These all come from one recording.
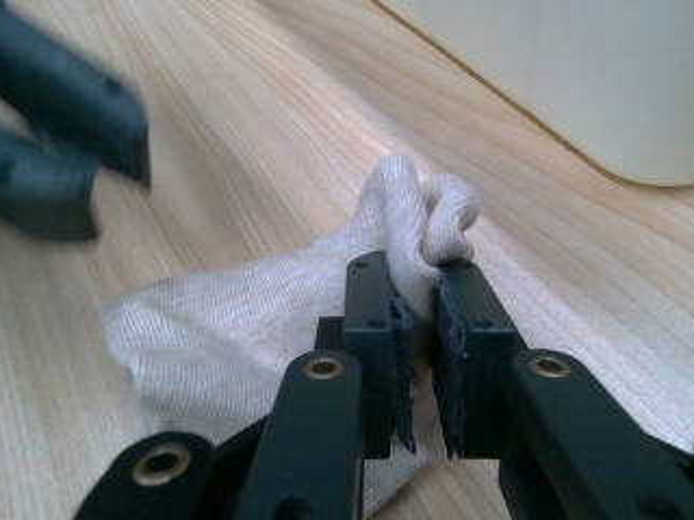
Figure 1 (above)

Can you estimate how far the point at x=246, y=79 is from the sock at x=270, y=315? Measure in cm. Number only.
14.0
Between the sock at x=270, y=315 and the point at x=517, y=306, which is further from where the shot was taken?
point at x=517, y=306
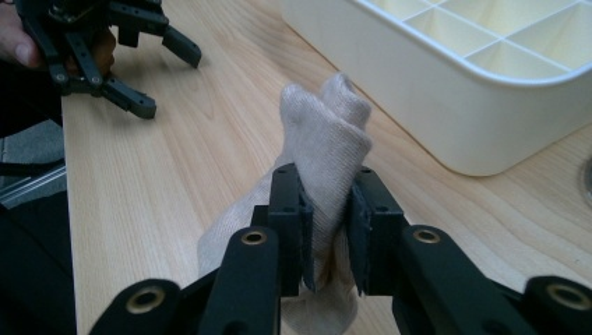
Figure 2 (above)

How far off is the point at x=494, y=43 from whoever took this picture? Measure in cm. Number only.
17.9
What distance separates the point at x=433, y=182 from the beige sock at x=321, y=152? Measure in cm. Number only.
12.5
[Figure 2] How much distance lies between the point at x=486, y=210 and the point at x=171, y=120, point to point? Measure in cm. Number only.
24.7
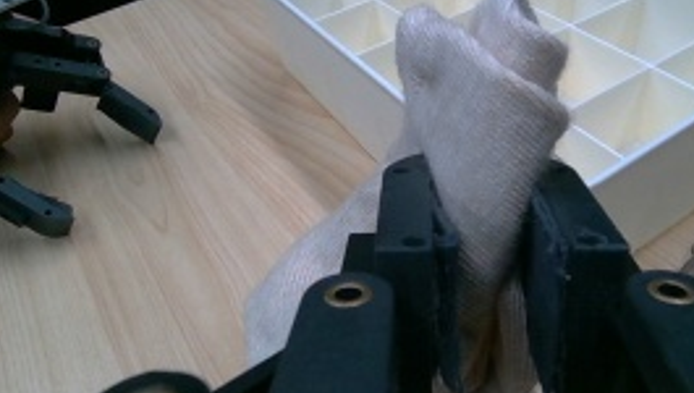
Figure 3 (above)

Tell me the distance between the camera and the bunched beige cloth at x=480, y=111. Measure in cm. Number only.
8.5
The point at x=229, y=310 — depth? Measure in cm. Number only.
27.5
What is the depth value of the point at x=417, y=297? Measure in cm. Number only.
7.3
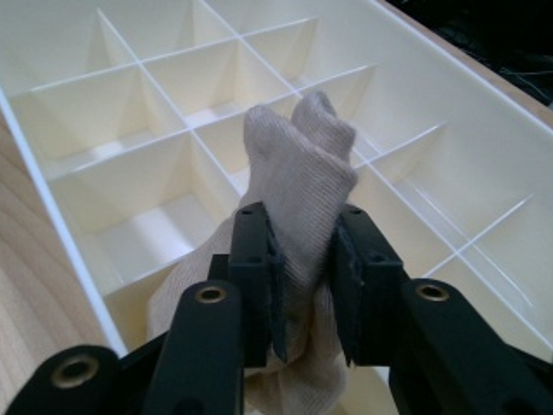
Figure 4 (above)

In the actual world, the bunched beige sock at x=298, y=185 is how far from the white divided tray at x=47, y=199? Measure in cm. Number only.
7.6
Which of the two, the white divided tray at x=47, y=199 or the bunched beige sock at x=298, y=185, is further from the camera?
white divided tray
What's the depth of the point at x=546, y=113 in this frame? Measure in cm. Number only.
31.5
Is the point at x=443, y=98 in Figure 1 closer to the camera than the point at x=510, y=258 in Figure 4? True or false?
True.
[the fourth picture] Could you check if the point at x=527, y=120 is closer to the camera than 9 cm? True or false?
False.
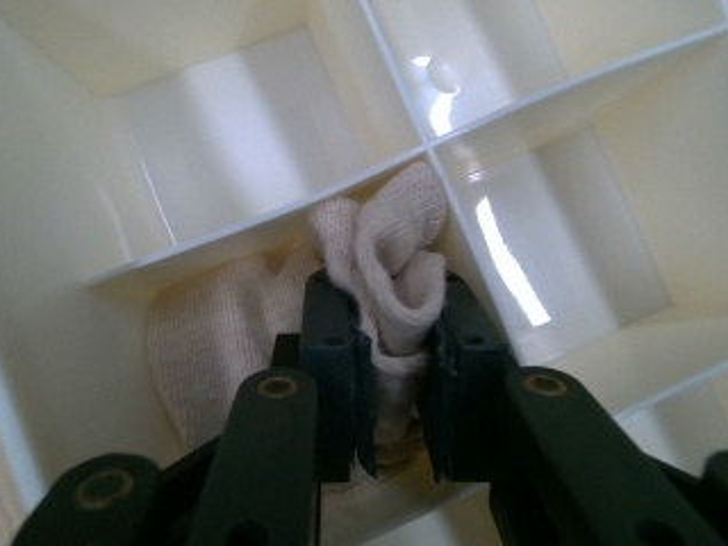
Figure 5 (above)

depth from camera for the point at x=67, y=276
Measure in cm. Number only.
7.6
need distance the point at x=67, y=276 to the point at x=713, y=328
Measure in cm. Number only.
13.1
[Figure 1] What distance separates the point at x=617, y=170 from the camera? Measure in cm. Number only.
13.6
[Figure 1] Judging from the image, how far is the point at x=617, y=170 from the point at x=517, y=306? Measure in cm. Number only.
5.3
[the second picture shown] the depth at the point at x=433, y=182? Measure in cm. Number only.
18.7
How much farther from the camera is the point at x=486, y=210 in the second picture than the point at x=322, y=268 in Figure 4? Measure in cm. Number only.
7.9
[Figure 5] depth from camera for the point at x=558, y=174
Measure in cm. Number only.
14.1
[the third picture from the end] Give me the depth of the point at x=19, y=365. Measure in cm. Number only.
27.8
